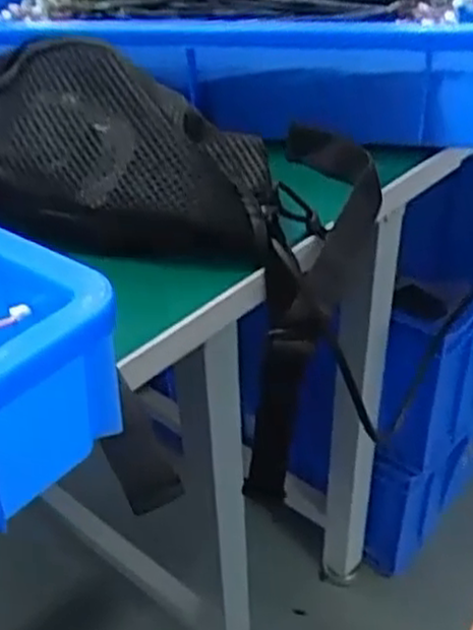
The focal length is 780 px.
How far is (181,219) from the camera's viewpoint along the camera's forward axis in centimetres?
40.8

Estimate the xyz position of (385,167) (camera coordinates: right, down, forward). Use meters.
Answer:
(0.093, -0.091, 0.499)

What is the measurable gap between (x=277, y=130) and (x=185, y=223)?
0.150m

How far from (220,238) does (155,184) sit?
0.043m

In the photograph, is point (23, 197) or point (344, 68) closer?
point (23, 197)

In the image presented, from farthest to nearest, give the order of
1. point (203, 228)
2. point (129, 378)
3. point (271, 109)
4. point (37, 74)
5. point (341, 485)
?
1. point (341, 485)
2. point (271, 109)
3. point (37, 74)
4. point (203, 228)
5. point (129, 378)

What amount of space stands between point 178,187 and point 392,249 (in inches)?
15.88

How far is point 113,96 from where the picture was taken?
0.441 meters

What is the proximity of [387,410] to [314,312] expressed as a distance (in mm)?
486

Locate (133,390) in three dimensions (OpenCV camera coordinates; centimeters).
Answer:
(-4.8, 3.6, 36.3)

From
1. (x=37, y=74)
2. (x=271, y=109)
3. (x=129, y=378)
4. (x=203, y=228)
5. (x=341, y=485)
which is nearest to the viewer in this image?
(x=129, y=378)

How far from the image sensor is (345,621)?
3.467 ft

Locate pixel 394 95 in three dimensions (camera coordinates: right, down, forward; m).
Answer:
(0.096, -0.132, 0.491)

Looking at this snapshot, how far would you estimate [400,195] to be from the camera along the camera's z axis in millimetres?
496

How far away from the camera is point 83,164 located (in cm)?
41.9

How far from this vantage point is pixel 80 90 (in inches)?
17.48

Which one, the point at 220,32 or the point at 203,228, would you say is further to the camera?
the point at 220,32

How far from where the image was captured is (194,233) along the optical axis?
16.13 inches

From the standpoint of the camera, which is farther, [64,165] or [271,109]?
[271,109]

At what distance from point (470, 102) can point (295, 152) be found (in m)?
0.109

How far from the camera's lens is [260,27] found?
1.599 feet

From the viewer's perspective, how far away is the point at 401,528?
3.222 feet

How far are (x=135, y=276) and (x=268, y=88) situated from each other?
16.0cm
